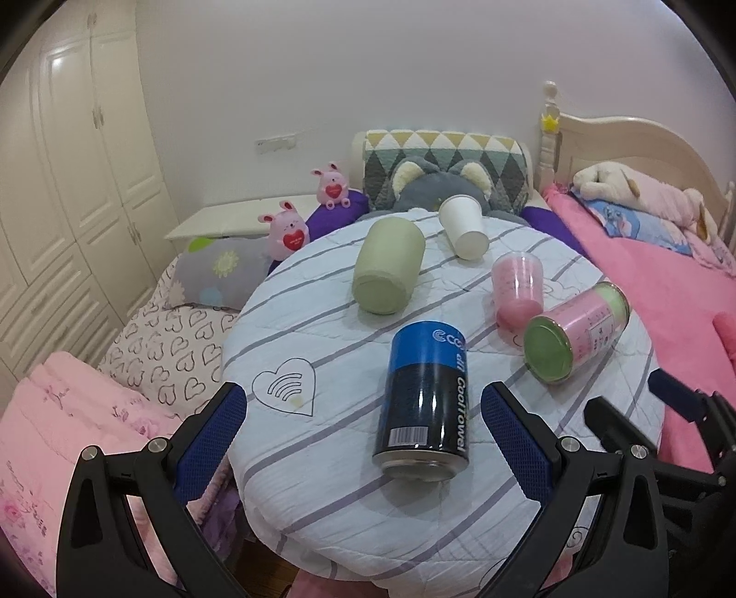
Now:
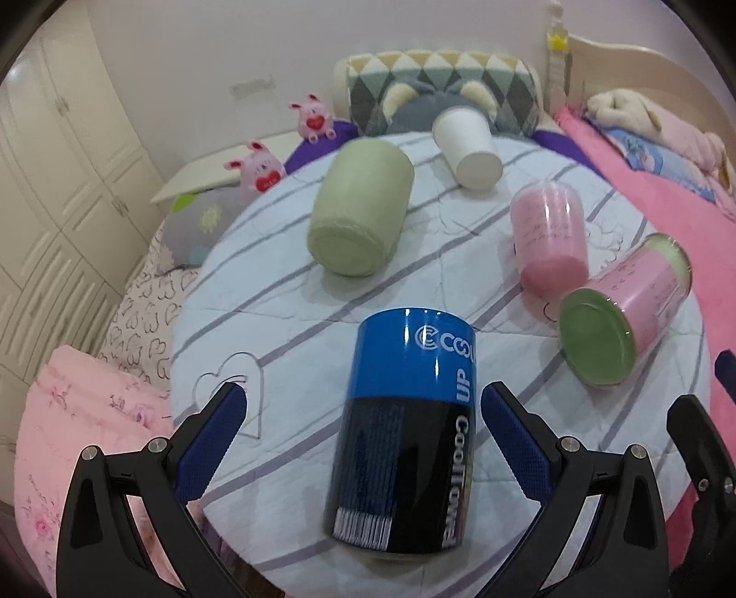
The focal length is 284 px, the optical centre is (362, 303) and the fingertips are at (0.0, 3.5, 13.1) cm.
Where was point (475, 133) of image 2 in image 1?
[470, 216]
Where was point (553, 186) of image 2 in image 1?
[522, 255]
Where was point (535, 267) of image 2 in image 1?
[506, 308]
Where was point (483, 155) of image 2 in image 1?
[475, 234]
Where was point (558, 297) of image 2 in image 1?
[523, 329]
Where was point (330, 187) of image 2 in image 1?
[370, 248]
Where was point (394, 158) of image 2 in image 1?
[414, 231]
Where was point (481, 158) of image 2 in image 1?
[474, 236]
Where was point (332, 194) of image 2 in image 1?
[372, 253]
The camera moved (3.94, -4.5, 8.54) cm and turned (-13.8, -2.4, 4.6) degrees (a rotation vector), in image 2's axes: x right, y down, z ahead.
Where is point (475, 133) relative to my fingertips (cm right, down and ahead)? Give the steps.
In image 1: (470, 216)
Lens distortion: too large to triangulate
Depth ≈ 24.2 cm
Right of the camera ≈ 11.9 cm
Down from the camera ≈ -17.8 cm
From the fingertips = (right, down, depth) − fingertips = (11.9, -17.8, 24.2) − (0.0, 3.5, 13.1) = (11.9, -21.3, 11.1) cm
Would closing now pinch that exact spot? no
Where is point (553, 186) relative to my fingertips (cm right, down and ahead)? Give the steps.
In image 1: (522, 255)
Lens distortion: too large to triangulate
Depth ≈ 16.6 cm
Right of the camera ≈ 14.5 cm
Down from the camera ≈ -8.8 cm
From the fingertips = (right, down, depth) − fingertips = (14.5, -8.8, 16.6) − (0.0, 3.5, 13.1) = (14.5, -12.3, 3.5) cm
Would closing now pinch that exact spot? no
